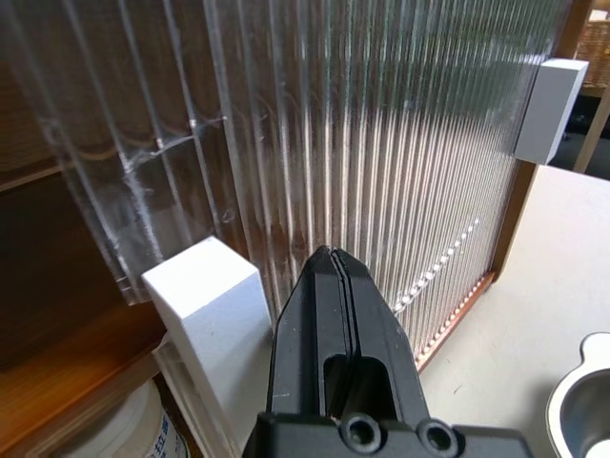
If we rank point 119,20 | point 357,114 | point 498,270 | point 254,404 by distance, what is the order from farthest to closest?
1. point 498,270
2. point 357,114
3. point 254,404
4. point 119,20

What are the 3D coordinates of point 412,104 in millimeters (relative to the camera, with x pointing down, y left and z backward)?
(-44, -38, -130)

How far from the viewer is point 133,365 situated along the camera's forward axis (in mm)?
87

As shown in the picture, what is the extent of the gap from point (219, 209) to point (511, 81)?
167mm

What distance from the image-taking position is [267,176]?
0.096 metres

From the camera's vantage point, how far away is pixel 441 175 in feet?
0.520

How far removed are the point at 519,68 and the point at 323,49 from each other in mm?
144

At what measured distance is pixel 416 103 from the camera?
13.2cm

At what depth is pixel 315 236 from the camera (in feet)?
0.389

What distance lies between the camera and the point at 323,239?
0.398ft

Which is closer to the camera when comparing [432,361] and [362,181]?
[362,181]

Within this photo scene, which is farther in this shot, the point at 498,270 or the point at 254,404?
the point at 498,270

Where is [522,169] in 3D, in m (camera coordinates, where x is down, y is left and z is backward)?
(-0.039, -0.141, -0.240)

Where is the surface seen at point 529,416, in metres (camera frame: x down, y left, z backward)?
(0.113, -0.136, -0.224)

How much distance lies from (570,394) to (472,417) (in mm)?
56

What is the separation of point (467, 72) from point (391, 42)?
0.059m

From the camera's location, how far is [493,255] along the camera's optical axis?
28.4 centimetres

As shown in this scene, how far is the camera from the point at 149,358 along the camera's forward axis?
0.289 ft

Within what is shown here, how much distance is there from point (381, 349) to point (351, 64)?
2.88 inches

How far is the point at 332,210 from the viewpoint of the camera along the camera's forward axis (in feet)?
0.401

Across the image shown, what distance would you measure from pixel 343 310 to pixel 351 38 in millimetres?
67

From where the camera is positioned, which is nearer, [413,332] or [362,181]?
[362,181]

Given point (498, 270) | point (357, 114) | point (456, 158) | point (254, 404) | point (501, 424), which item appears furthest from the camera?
point (498, 270)
